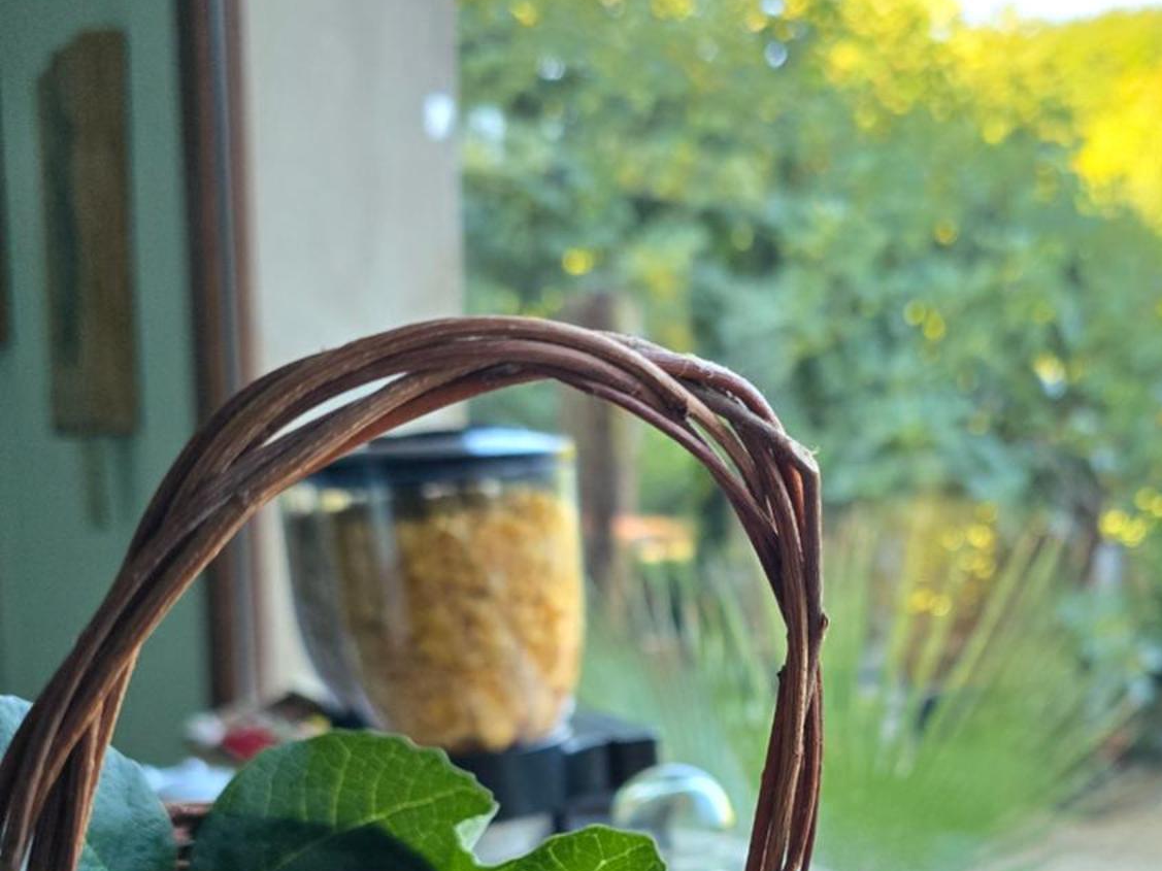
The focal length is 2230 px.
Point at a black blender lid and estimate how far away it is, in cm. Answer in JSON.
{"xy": [447, 455], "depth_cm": 121.0}
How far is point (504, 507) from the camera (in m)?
1.246
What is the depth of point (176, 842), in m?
0.788
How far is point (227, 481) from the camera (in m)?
0.603
